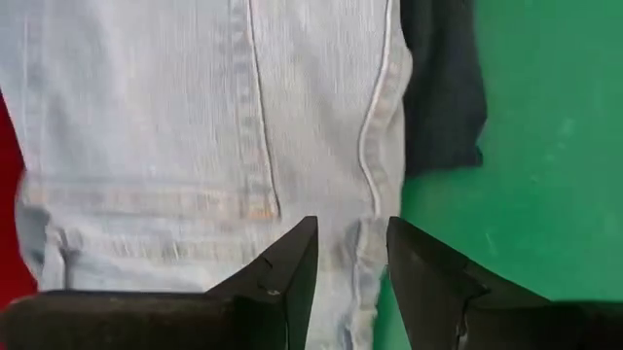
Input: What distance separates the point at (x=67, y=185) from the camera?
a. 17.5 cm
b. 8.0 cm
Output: a
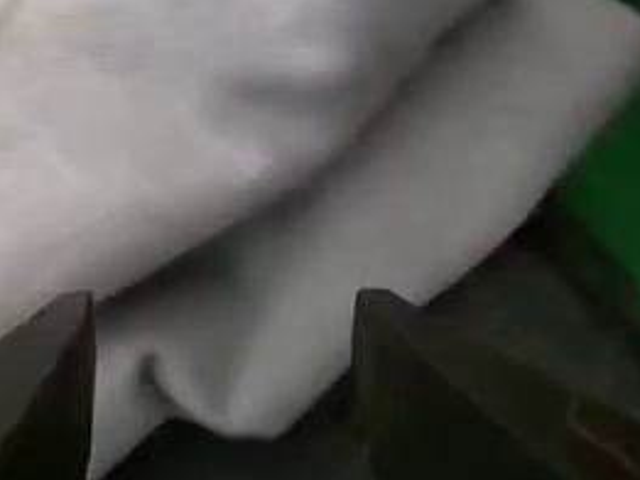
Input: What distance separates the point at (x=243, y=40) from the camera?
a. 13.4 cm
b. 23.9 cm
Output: a
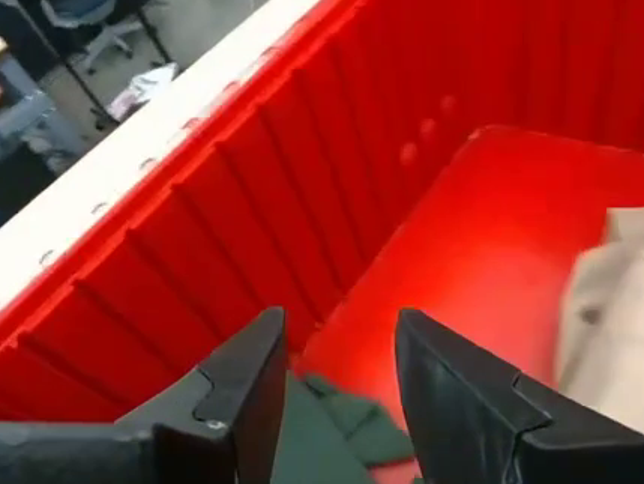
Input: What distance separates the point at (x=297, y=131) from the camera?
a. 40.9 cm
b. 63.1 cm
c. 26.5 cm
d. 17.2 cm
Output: c
